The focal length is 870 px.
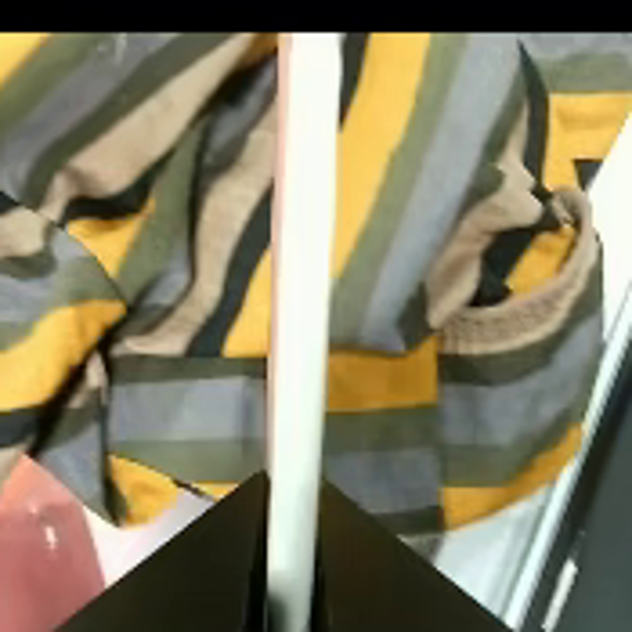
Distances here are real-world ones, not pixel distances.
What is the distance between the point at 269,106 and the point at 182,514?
0.168 metres

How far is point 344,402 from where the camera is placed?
328mm

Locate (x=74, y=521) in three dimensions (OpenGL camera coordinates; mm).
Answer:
(-99, -84, -348)

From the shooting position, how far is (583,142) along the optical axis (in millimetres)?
381

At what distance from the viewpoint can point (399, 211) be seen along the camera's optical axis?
1.050 ft

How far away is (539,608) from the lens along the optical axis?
34.0 centimetres

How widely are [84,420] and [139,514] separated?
0.138 feet

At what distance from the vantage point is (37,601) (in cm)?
33.8

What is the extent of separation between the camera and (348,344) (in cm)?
32.4

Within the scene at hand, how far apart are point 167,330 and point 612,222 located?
211 millimetres

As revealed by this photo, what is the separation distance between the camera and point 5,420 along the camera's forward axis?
308 mm

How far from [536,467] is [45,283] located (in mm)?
203

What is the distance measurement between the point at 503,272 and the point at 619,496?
3.99 inches

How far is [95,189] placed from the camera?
12.76 inches

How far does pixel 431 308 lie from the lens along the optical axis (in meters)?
0.326

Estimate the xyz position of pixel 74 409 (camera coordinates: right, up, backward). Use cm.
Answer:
(-9.2, -3.6, -32.3)

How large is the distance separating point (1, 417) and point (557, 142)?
0.249 metres

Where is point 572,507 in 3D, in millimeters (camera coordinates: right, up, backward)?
(104, -78, -355)
